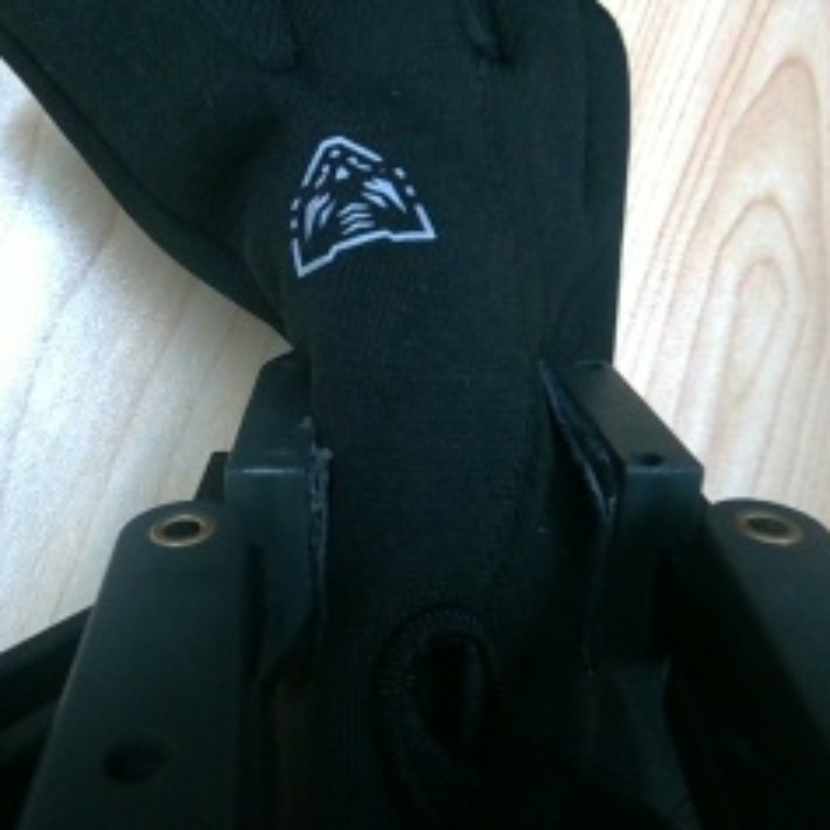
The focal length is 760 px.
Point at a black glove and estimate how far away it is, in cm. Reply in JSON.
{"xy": [407, 106], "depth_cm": 9.4}
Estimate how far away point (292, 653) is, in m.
0.081
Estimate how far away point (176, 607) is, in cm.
6.4
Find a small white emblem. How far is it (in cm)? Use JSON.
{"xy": [362, 208], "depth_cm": 8.8}
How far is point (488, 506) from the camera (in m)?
0.082
